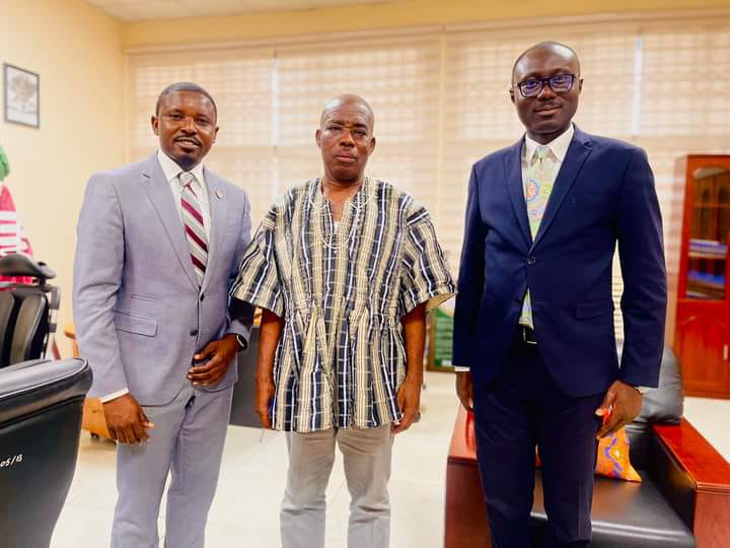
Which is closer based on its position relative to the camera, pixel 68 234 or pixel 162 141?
pixel 162 141

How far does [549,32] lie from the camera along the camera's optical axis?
14.1 feet

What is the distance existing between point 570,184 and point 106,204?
3.68ft

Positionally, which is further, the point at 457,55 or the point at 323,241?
the point at 457,55

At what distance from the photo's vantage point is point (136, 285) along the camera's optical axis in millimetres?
1353

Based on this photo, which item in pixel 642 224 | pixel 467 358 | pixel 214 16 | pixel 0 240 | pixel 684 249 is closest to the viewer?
pixel 642 224

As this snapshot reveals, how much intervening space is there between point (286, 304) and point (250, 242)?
0.22 m

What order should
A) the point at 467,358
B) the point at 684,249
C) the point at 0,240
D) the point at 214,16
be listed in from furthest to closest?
the point at 214,16 > the point at 684,249 > the point at 0,240 > the point at 467,358

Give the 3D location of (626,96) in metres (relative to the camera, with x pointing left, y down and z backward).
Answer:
(-2.09, -1.42, -4.23)

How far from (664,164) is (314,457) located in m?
4.03

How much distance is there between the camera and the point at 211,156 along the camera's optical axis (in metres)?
5.13

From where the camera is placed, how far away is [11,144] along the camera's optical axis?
13.2ft

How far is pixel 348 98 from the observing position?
1345 millimetres

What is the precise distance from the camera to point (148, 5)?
4.75m

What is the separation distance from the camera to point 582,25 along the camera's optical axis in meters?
4.23

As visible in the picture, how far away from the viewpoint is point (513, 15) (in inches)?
171

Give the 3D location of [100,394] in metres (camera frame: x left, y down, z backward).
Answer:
(0.64, 0.29, -1.29)

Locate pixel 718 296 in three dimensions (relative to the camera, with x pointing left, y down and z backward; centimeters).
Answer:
(-271, 17, -404)

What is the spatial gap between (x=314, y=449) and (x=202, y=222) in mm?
677

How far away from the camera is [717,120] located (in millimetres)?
4129

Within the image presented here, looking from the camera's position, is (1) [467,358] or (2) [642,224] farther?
(1) [467,358]

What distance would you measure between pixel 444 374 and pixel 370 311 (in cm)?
344

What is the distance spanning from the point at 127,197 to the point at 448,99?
372 cm
